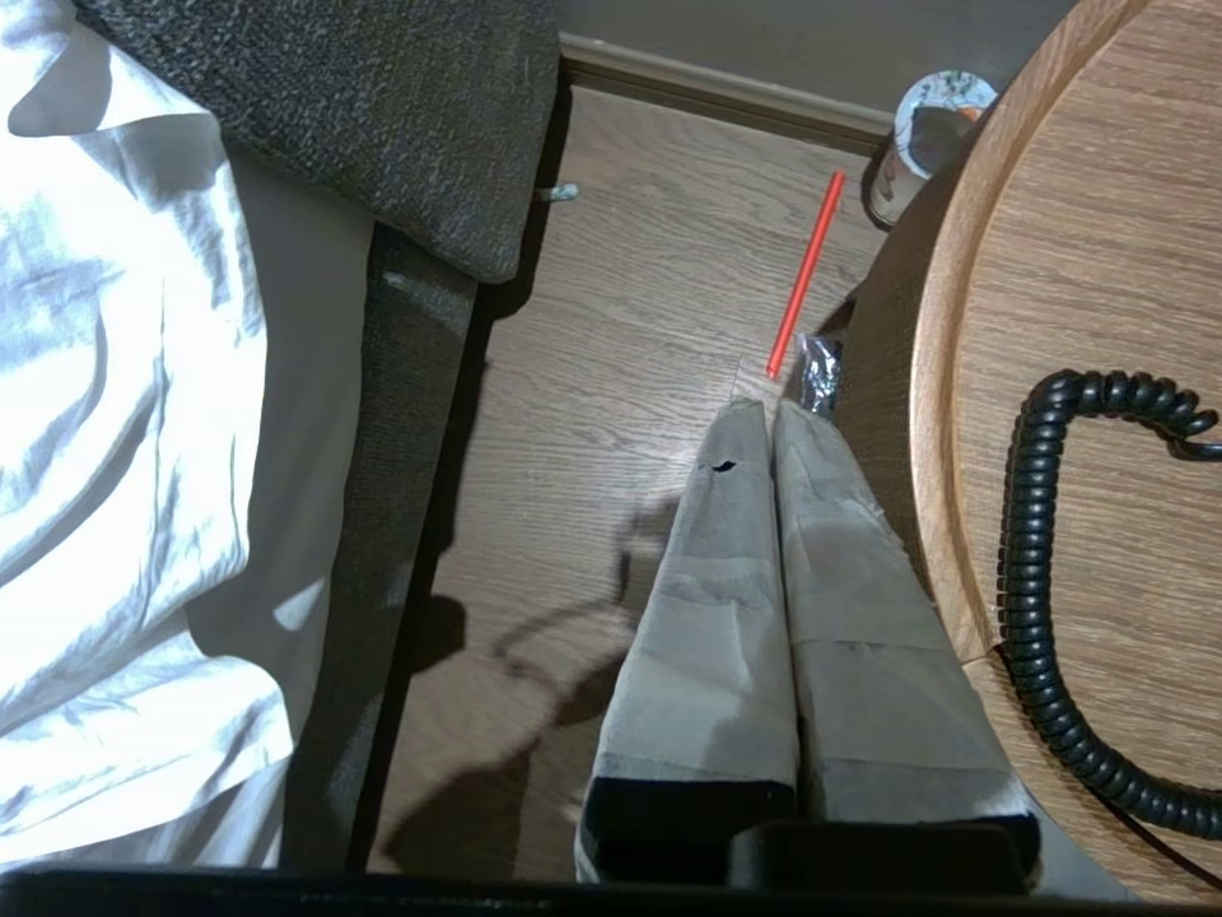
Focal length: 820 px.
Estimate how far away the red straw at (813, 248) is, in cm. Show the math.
Real span ≈ 24.1 cm
Opposite edges: (769, 377), (840, 171)
Span in pixels = √((840 - 769)² + (377 - 171)²) = 218 px
Depth = focal length · real span / span in pixels = 820 · 24.1 / 218 = 90.7 cm
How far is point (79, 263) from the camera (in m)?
0.293
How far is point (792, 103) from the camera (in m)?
0.839
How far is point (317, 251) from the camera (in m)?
0.461
